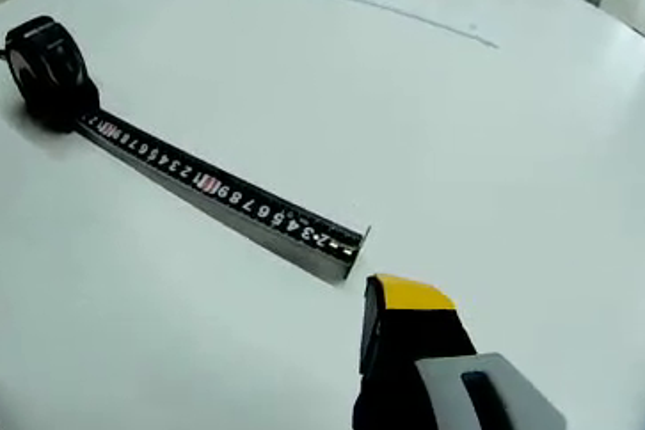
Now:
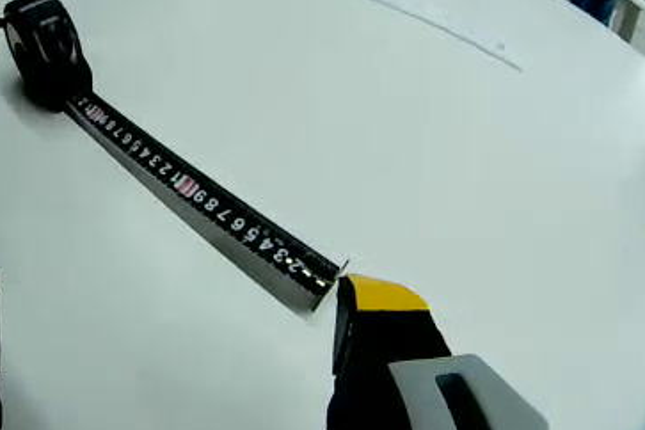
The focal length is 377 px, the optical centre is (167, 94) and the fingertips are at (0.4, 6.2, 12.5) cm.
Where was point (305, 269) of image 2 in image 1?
[332, 242]
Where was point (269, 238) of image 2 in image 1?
[294, 220]
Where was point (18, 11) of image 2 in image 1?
[23, 37]
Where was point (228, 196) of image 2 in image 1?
[251, 188]
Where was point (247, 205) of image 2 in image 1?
[270, 193]
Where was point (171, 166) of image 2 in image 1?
[191, 168]
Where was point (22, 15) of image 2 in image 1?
[27, 41]
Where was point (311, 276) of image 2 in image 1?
[339, 246]
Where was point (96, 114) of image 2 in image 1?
[109, 130]
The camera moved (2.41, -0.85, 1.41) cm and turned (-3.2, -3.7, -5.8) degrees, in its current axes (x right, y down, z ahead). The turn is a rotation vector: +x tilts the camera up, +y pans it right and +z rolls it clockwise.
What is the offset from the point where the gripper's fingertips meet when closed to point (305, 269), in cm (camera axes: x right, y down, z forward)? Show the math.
Same point in image 1: (332, 242)
Lens distortion: noticeable, but triangulation still works here
Without the rotation = (332, 242) rotated by (3.2, 3.7, 5.8) degrees = (343, 239)
Disparity in x = 343 − 305 = 38 px
Pixels from centre = 343 − 167 = 176 px
Depth = (focal length × move right − pixels from centre × move ahead) / disparity = (377 × 2.41 − 176 × 1.41) / 38 = (908.57 − 248.16) / 38 = 660.41 / 38 = 17.4 cm
Right of the camera ≈ 7.3 cm
Down from the camera ≈ 9.3 cm
Offset = (right, down, depth) − fingertips = (7.3, 9.3, 17.4) − (0.4, 6.2, 12.5) = (6.9, 3.1, 4.9) cm
Would the fingertips close on that exact spot? no
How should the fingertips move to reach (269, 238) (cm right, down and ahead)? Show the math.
Same point in image 1: (294, 220)
Lens distortion: noticeable, but triangulation still works here
Without the rotation = (294, 220) rotated by (3.2, 3.7, 5.8) degrees = (307, 213)
Disparity in x = 307 − 269 = 38 px
Pixels from centre = 307 − 167 = 140 px
Depth = (focal length × move right − pixels from centre × move ahead) / disparity = (377 × 2.41 − 140 × 1.41) / 38 = (908.57 − 197.4) / 38 = 711.17 / 38 = 18.7 cm
Right of the camera ≈ 5.5 cm
Down from the camera ≈ 7.8 cm
Offset = (right, down, depth) − fingertips = (5.5, 7.8, 18.7) − (0.4, 6.2, 12.5) = (5.1, 1.6, 6.2) cm
Would the fingertips close on that exact spot? no
